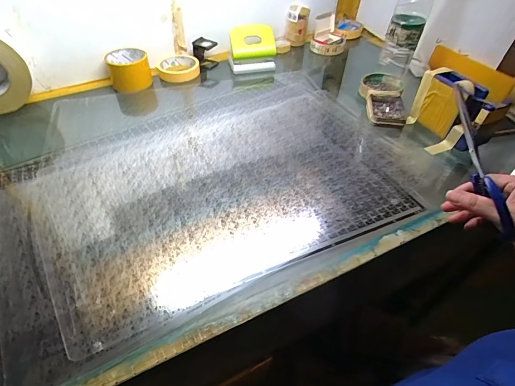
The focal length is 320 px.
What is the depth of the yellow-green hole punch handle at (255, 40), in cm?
70.3
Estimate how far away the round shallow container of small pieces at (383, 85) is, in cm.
64.9
